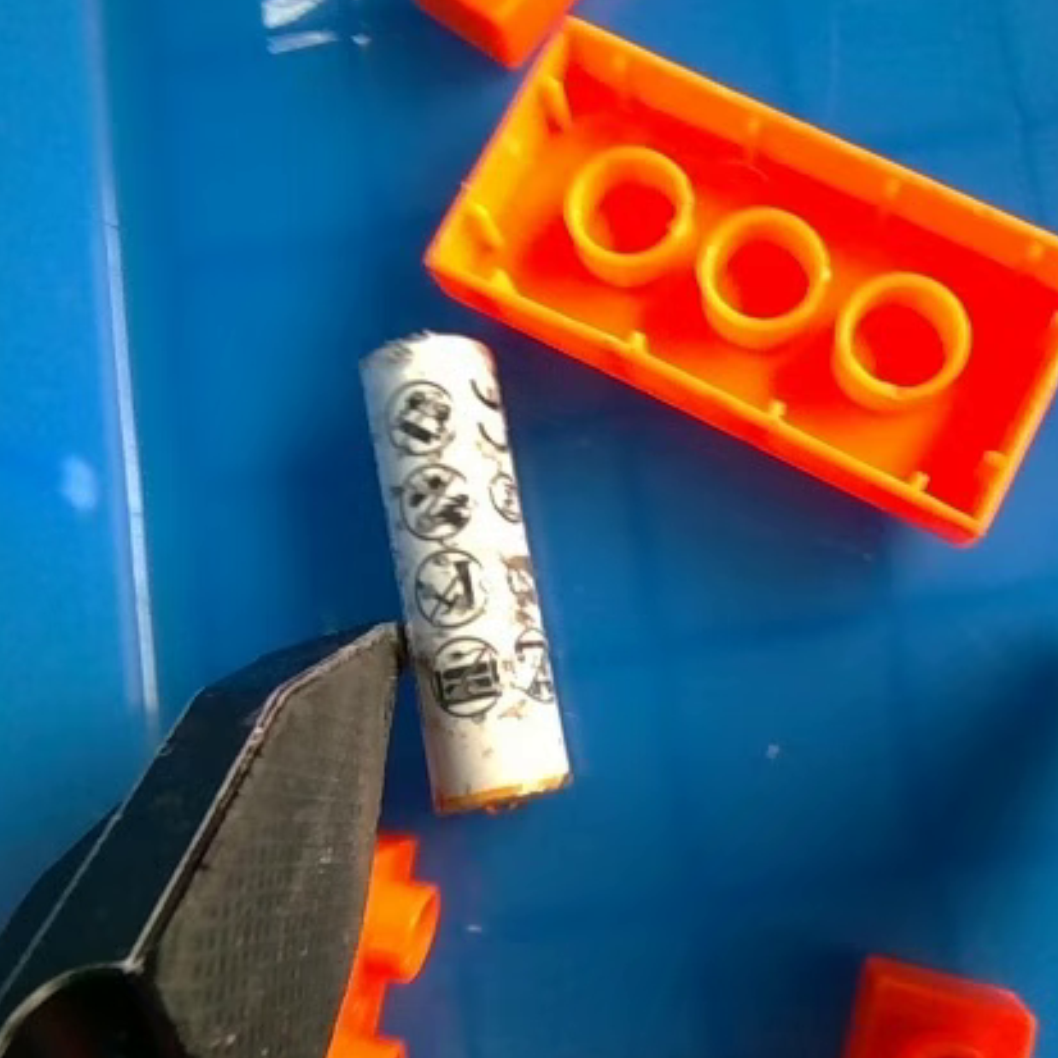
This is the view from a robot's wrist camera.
How wide does the battery at (490, 713) measure? (Unit: cm) The true width of the battery at (490, 713) is 1.3 centimeters.
Find the depth of the battery at (490, 713). (Unit: cm) The battery at (490, 713) is at a depth of 9.7 centimeters.
How long is the battery at (490, 713) from one end to the other? (Unit: cm) The physical length of the battery at (490, 713) comes to roughly 4.7 centimeters.
